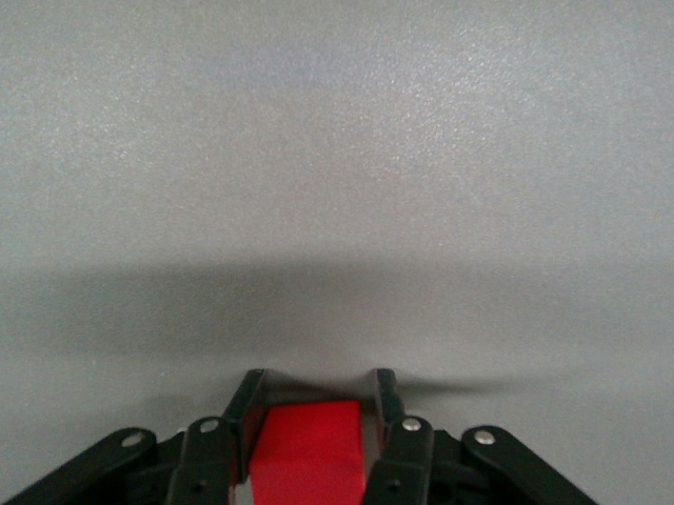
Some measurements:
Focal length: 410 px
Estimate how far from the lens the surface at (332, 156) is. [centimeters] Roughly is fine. Roughly 14cm from the viewpoint.
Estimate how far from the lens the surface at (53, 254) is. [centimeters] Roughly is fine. Roughly 15cm from the viewpoint.
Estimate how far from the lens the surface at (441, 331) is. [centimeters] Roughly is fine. Roughly 15cm from the viewpoint.
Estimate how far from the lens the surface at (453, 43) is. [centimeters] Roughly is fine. Roughly 14cm from the viewpoint.
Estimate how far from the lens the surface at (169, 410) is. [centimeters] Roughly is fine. Roughly 15cm from the viewpoint.
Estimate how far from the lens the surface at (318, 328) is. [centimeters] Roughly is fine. Roughly 15cm from the viewpoint.
